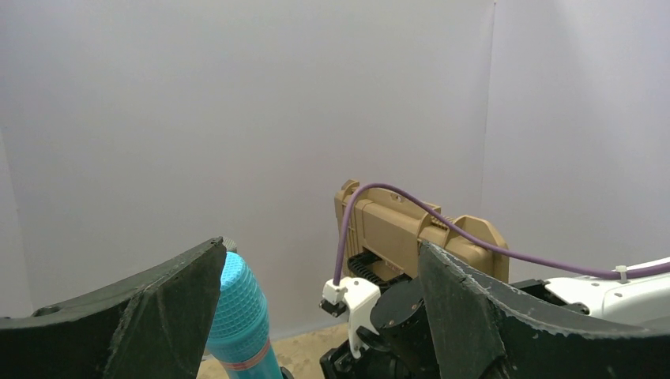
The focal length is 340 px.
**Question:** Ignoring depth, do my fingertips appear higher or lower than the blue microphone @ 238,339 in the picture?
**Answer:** higher

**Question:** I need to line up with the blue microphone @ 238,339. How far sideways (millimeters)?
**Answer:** 51 millimeters left

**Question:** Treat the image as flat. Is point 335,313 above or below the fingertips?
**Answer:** below

